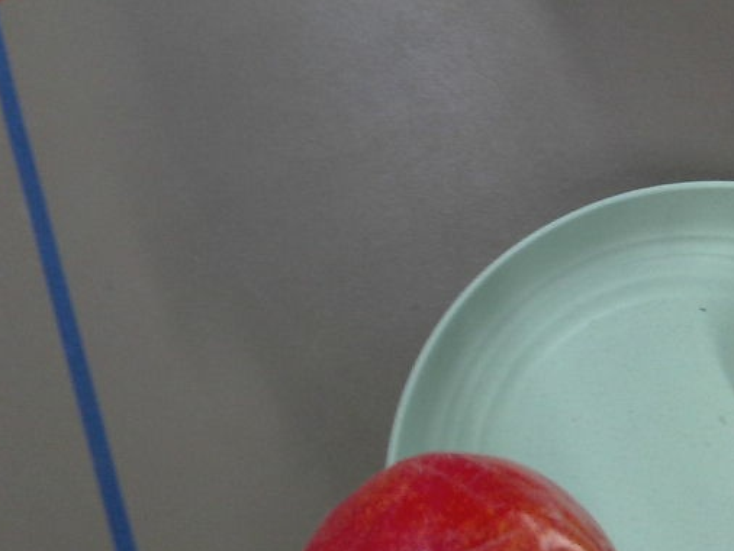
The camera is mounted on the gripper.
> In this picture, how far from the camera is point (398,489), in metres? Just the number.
0.155
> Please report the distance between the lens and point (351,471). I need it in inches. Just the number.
11.1
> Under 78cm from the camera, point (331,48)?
Yes
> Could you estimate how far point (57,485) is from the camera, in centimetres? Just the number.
31.0
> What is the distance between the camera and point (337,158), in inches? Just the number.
12.0
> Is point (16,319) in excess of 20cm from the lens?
Yes
